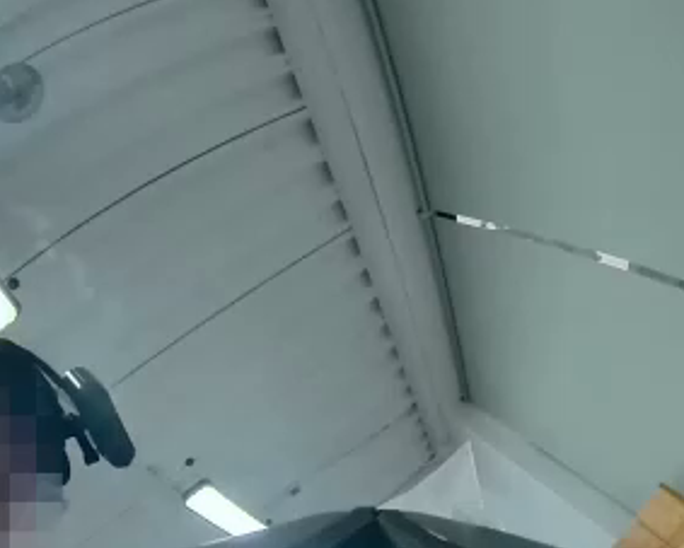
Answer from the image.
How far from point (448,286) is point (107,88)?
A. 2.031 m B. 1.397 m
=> A. 2.031 m
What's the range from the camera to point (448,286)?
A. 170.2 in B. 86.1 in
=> B. 86.1 in
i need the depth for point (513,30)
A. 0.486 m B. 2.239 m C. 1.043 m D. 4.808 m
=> C. 1.043 m
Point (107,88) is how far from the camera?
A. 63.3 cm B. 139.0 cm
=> B. 139.0 cm
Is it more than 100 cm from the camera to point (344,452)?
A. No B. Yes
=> B. Yes
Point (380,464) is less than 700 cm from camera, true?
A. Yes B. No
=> A. Yes
